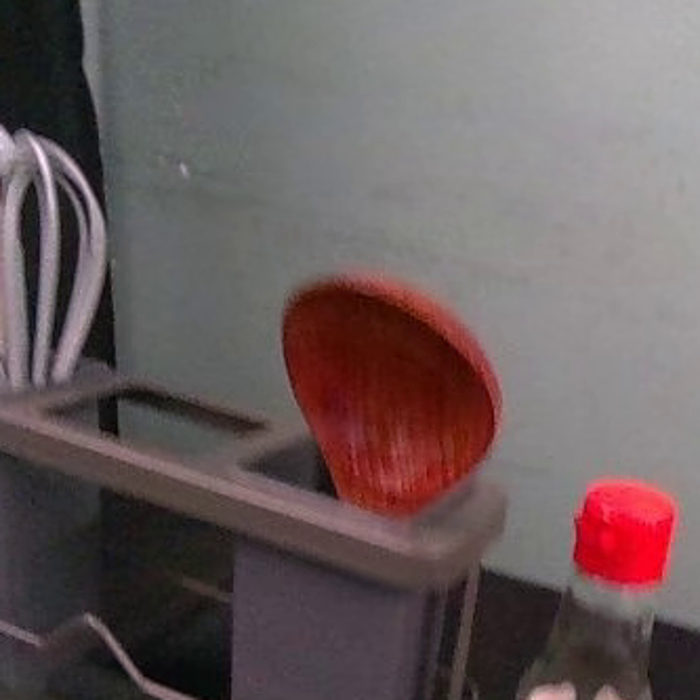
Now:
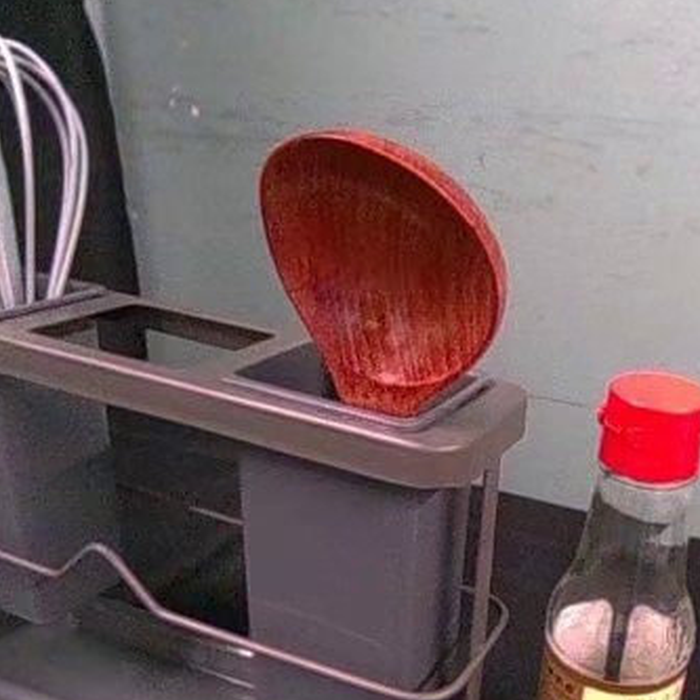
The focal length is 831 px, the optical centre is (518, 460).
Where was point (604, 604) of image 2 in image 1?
[569, 692]
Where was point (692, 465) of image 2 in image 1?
[658, 569]
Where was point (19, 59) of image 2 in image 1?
[54, 164]
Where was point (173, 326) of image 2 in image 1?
[170, 409]
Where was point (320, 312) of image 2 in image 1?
[326, 422]
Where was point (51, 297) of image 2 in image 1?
[58, 377]
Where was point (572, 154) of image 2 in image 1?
[549, 237]
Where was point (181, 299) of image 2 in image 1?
[157, 350]
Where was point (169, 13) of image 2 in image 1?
[166, 78]
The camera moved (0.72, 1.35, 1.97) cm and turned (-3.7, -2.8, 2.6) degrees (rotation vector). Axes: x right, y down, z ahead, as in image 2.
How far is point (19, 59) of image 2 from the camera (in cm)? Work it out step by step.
Same point in image 1: (54, 164)
Lens distortion: small
Without the rotation = (54, 164) rotated by (3.7, 2.8, -2.6) degrees = (81, 131)
Disparity in y = 131 - 59 = 72 px
Pixels from centre = 131 - 460 = -329 px
Depth = (focal length * move down - pixels from centre * move ahead) / disparity = (831 * 1.35 - (-329) * 1.97) / 72 = (1121.85 - (-648.13)) / 72 = 1769.98 / 72 = 24.6 cm
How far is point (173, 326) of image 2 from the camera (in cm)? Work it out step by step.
Same point in image 1: (170, 409)
Lens distortion: small
Without the rotation = (170, 409) rotated by (3.7, 2.8, -2.6) degrees = (212, 371)
Disparity in y = 371 - 326 = 45 px
Pixels from centre = 371 - 460 = -89 px
Depth = (focal length * move down - pixels from centre * move ahead) / disparity = (831 * 1.35 - (-89) * 1.97) / 45 = (1121.85 - (-175.33)) / 45 = 1297.18 / 45 = 28.8 cm
